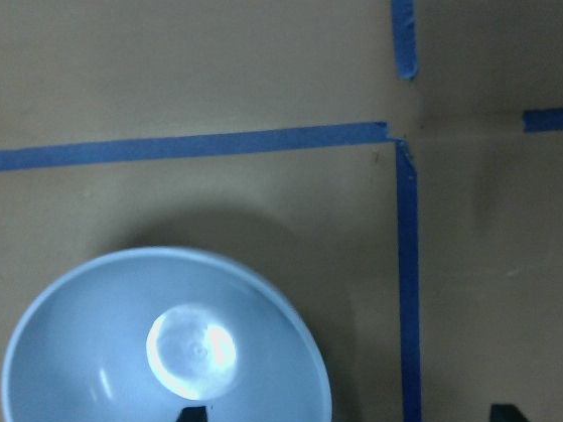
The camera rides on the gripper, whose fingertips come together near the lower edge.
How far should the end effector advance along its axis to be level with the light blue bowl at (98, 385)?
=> The approach depth from the fingertips to the light blue bowl at (98, 385) is about 2.7 inches.
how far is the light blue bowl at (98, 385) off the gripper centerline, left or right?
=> To line the gripper up with the light blue bowl at (98, 385), it needs to move 4.7 inches left.
